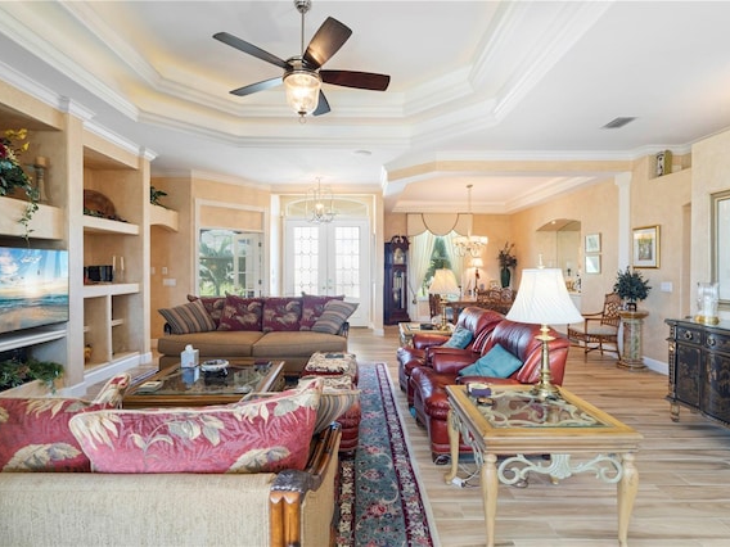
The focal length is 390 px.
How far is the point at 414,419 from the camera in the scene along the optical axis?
3424 millimetres

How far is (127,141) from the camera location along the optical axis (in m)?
5.04

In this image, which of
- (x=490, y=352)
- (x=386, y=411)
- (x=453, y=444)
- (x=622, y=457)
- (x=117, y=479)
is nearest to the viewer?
(x=117, y=479)

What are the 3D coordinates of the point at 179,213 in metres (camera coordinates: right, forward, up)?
(-3.15, 6.63, 1.01)

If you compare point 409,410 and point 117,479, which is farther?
point 409,410

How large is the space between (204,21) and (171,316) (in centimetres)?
316

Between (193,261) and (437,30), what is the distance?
5173 millimetres

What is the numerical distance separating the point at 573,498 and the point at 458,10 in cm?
351

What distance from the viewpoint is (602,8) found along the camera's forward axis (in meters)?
2.52

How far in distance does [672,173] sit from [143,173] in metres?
6.96

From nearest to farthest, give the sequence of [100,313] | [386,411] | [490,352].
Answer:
[490,352], [386,411], [100,313]

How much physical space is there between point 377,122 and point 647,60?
2792 mm

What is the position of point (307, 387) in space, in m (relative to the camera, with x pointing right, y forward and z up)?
(-0.19, 1.29, -0.37)

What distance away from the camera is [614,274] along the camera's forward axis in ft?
20.1

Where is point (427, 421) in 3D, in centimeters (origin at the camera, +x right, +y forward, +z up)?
(44, 279, -105)

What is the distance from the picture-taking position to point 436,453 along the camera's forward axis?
2.65 m

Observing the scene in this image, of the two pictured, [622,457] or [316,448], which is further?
[622,457]

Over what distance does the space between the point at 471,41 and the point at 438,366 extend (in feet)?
9.50

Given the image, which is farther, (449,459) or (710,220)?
(710,220)

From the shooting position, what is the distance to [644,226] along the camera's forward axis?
5399 mm

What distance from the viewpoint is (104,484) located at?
1.03 meters

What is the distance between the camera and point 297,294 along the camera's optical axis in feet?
26.8

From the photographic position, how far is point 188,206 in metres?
6.62
